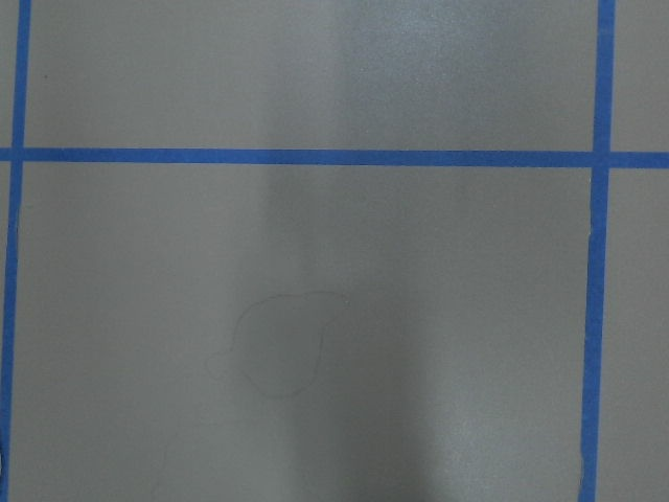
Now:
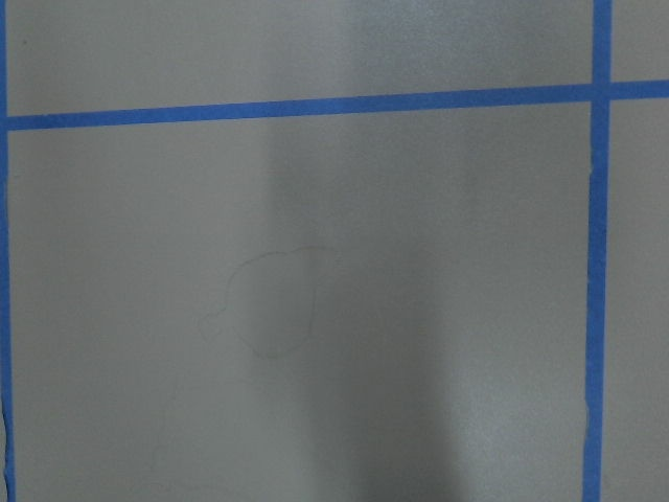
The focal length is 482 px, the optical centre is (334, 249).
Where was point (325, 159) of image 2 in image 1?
[337, 207]
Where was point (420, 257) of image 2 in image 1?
[425, 307]
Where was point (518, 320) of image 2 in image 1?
[518, 372]
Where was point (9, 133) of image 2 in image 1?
[25, 163]
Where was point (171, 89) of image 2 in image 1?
[190, 131]
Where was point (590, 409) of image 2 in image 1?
[583, 461]
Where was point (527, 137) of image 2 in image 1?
[531, 198]
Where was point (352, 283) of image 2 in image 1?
[358, 329]
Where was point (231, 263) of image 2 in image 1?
[240, 303]
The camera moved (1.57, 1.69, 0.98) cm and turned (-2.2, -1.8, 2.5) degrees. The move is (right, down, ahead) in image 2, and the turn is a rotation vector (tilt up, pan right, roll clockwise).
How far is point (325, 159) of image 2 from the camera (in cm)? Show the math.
In image 1: (337, 207)
Lens distortion: small
Without the rotation = (337, 207) rotated by (2.2, 1.8, -2.5) degrees = (350, 188)
Shift in y = 188 − 159 = 29 px
Pixels from centre = 188 − 249 = -61 px
Depth = (focal length × move down − pixels from centre × move ahead) ÷ shift = (482 × 1.69 − (-61) × 0.98) ÷ 29 = (814.58 − (-59.78)) ÷ 29 = 874.36 ÷ 29 = 30.2 cm
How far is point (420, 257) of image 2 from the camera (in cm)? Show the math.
In image 1: (425, 307)
Lens distortion: small
Without the rotation = (425, 307) rotated by (2.2, 1.8, -2.5) degrees = (442, 284)
Shift in y = 284 − 257 = 27 px
Pixels from centre = 284 − 249 = 35 px
Depth = (focal length × move down − pixels from centre × move ahead) ÷ shift = (482 × 1.69 − 35 × 0.98) ÷ 27 = (814.58 − 34.3) ÷ 27 = 780.28 ÷ 27 = 28.9 cm
